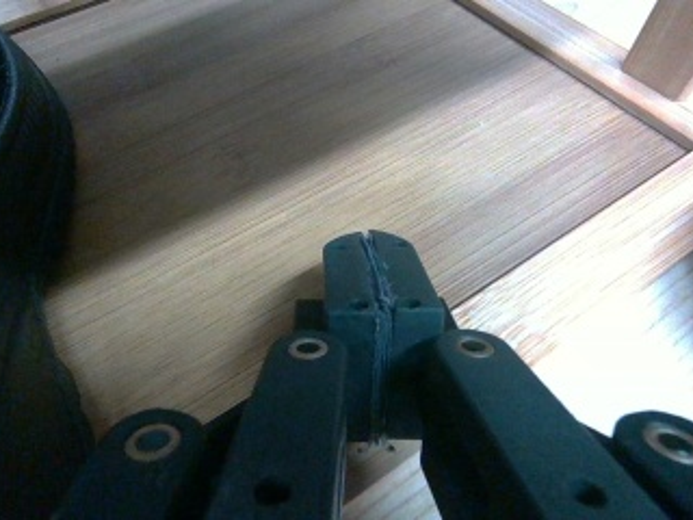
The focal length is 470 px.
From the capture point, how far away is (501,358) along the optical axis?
0.231 feet

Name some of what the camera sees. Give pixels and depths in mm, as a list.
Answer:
- bottom shelf (295, 139): 148 mm

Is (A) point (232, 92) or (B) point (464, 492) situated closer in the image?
(B) point (464, 492)

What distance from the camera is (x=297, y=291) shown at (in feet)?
0.392

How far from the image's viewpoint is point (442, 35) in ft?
0.569

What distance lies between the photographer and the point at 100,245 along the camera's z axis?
0.418 ft

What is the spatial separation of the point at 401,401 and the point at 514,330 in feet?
0.138

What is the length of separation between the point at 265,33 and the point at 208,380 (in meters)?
0.134

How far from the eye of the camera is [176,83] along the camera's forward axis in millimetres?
164

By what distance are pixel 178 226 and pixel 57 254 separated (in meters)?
0.034

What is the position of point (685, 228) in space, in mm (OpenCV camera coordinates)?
(86, -8, 124)

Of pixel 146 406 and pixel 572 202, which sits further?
pixel 572 202

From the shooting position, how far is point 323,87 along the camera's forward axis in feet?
0.525

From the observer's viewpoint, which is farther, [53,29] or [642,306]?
[53,29]

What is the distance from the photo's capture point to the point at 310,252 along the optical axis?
0.125m

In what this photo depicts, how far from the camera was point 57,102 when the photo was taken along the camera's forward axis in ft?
0.484

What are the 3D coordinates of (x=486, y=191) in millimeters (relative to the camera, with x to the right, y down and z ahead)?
(39, -19, 135)

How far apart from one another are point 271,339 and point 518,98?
0.111m
